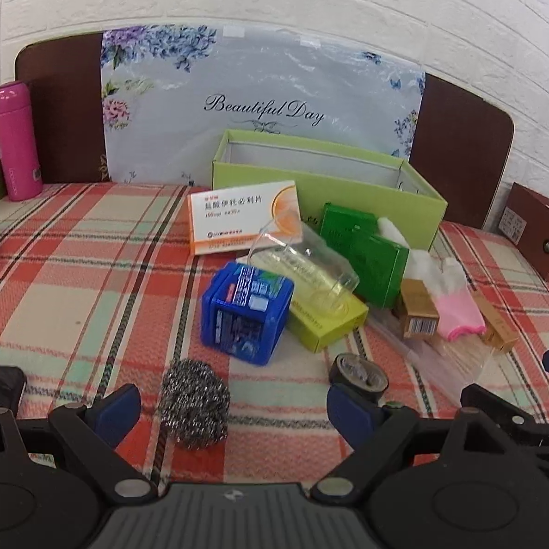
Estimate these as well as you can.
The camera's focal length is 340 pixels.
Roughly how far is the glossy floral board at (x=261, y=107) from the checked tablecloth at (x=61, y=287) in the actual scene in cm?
35.9 cm

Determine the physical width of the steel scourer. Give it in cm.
4.1 cm

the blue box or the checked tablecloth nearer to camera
the blue box

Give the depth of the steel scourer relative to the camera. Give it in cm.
18.6 cm

